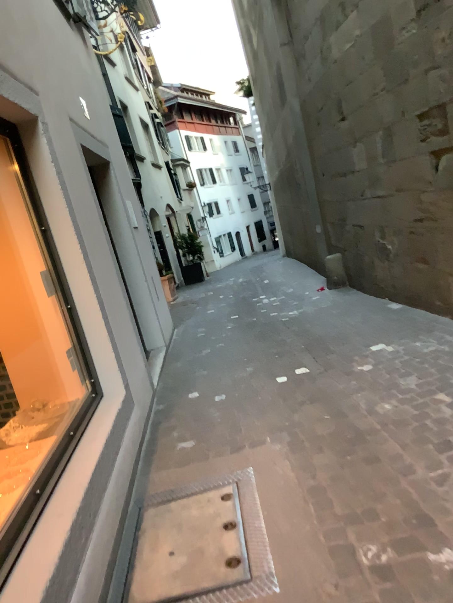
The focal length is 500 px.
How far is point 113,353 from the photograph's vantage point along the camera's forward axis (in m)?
3.22

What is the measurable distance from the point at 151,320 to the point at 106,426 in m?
2.40

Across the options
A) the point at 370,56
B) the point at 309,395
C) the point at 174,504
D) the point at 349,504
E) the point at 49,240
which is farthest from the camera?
the point at 370,56

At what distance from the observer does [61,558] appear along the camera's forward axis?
65.9 inches

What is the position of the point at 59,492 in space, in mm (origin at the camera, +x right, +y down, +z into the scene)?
(-660, 784, 1983)

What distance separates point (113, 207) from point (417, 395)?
10.1 feet

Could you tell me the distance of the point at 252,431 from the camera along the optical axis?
3.01 meters

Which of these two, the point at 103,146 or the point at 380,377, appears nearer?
the point at 380,377

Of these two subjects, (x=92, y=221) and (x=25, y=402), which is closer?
(x=25, y=402)

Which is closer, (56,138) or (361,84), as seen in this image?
(56,138)

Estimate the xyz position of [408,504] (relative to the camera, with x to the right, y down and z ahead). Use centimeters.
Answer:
(74, 85, 202)

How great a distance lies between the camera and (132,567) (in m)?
2.04

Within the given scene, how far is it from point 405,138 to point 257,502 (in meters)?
3.18

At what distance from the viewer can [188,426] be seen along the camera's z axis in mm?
3277

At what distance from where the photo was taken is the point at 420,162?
4.00 m

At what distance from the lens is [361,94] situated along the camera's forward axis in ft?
15.8

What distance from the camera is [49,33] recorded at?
3.61m

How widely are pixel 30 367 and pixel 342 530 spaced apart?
2025 mm

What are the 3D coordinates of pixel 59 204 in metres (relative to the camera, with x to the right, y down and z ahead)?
(-0.98, -0.53, 2.94)

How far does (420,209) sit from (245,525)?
10.1 feet

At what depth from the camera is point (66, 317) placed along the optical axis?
300 cm

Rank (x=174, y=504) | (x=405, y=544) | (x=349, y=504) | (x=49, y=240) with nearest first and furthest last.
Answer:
1. (x=405, y=544)
2. (x=349, y=504)
3. (x=174, y=504)
4. (x=49, y=240)

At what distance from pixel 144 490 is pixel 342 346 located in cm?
221
